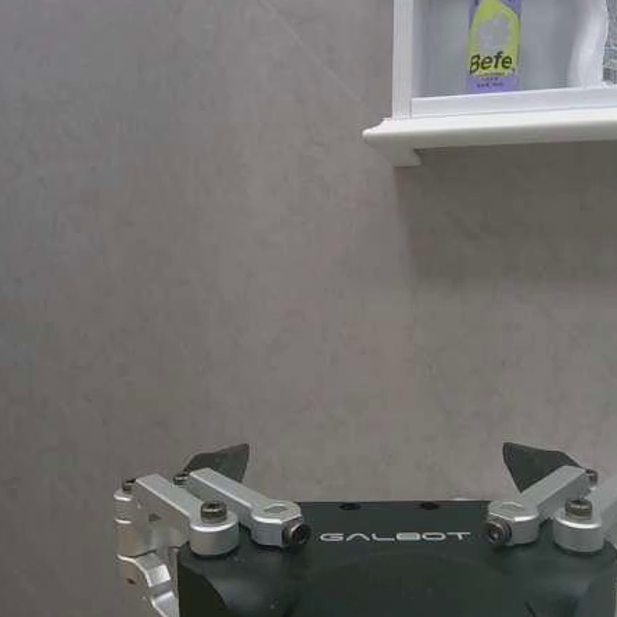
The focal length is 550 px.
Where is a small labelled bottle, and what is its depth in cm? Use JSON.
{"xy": [495, 29], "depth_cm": 47.5}
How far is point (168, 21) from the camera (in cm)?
65.0
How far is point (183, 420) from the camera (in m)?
0.702
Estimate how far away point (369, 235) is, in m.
0.609
